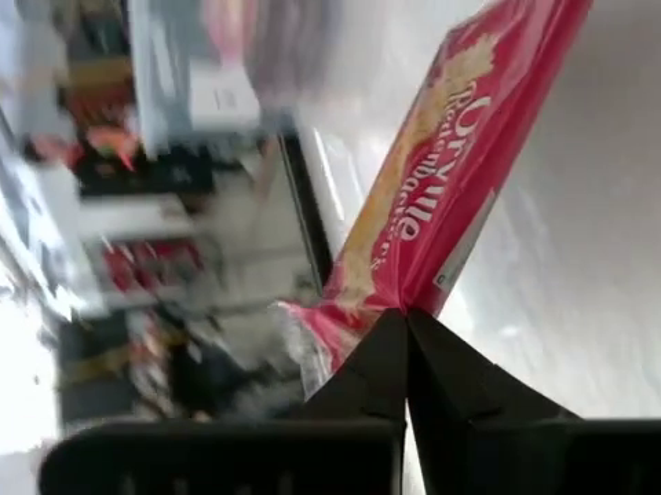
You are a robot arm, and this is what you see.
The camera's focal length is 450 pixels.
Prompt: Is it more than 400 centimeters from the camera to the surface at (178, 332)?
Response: no

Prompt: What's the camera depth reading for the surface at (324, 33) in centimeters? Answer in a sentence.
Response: Seen from the camera, the surface at (324, 33) lies at a depth of 37 centimeters.

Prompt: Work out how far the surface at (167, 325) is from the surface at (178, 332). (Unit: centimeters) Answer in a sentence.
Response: Measured point to point, the surface at (167, 325) and the surface at (178, 332) are 7 centimeters apart.

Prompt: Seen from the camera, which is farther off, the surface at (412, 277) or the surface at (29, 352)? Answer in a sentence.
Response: From the camera's viewpoint, the farther of the surface at (412, 277) and the surface at (29, 352) is the surface at (29, 352).

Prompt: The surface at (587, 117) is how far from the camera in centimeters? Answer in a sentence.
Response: The distance between the lens and the surface at (587, 117) is 16 centimeters.

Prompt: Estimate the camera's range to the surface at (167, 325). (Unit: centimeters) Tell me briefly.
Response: The depth of the surface at (167, 325) is 237 centimeters.

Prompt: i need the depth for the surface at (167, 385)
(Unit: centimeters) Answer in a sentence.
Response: In this image, the depth of the surface at (167, 385) is roughly 224 centimeters.

